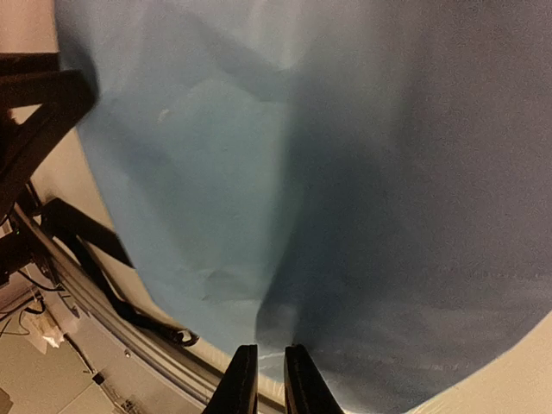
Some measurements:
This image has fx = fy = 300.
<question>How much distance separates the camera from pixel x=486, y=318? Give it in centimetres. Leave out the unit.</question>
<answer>10.2</answer>
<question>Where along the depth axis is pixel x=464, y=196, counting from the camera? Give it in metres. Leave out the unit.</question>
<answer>0.091</answer>
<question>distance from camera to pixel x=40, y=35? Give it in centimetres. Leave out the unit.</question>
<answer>18.4</answer>
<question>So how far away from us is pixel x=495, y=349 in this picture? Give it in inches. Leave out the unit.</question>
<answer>4.1</answer>
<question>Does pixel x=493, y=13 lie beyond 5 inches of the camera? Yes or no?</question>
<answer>No.</answer>
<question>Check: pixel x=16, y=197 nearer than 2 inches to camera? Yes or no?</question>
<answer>No.</answer>
